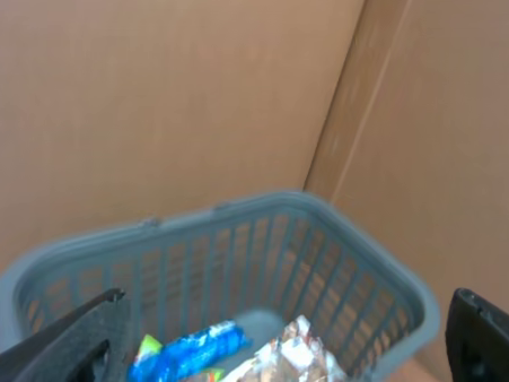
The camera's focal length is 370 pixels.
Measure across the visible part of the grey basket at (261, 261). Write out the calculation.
Real size ≈ 47.2 cm
Edges: (16, 261), (431, 293)
Size in the image = √((431 - 16)² + (293 - 261)²) = 416 px
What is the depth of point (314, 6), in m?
0.61
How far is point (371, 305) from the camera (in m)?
0.52
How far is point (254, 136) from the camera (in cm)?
67.4
